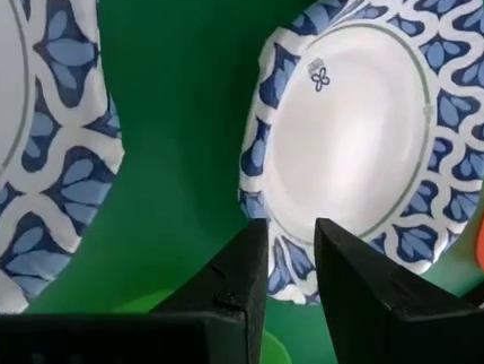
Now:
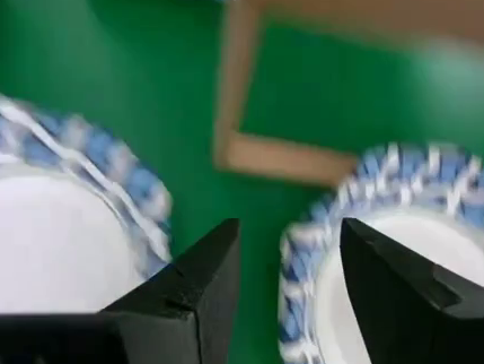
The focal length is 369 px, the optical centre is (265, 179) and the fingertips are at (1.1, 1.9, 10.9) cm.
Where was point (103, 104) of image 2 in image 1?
out of view
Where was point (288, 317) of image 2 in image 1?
[257, 143]
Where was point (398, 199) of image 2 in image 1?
[382, 12]
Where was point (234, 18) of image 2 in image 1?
out of view
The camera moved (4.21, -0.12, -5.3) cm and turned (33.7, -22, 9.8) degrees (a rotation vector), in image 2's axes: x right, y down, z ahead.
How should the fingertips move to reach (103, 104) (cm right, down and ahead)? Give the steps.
Same point in image 1: out of view, so can't triangulate
Depth by eye ≈ 23.0 cm
Right of the camera = (x - centre x) × depth / focal length = (103 - 265) × 23.0 / 369 = -10.1 cm
Down from the camera = (y - centre y) × depth / focal length = (104 - 179) × 23.0 / 369 = -4.7 cm
Offset = (right, down, depth) - fingertips = (-10.1, -4.7, 23.0) - (1.1, 1.9, 10.9) = (-11.2, -6.6, 12.1) cm
Between the fingers? no
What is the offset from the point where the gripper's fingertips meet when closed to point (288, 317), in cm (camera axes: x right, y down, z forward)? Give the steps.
Same point in image 1: (257, 143)
Lens distortion: small
With the camera's turn undone = (257, 143) rotated by (-33.7, 22, -9.8) degrees = (433, 372)
Shift in x = 433 - 288 = 145 px
Pixels from centre = 433 - 265 = 168 px
Depth = (focal length × move right - pixels from centre × move ahead) / shift = (369 × 4.21 - 168 × (-5.3)) / 145 = (1553.49 - (-890.4)) / 145 = 2443.89 / 145 = 16.9 cm
Right of the camera = (x - centre x) × depth / focal length = (288 - 265) × 16.9 / 369 = 1.1 cm
Down from the camera = (y - centre y) × depth / focal length = (317 - 179) × 16.9 / 369 = 6.3 cm
Offset = (right, down, depth) - fingertips = (1.1, 6.3, 16.9) - (1.1, 1.9, 10.9) = (0.0, 4.4, 6.0) cm
Between the fingers? no
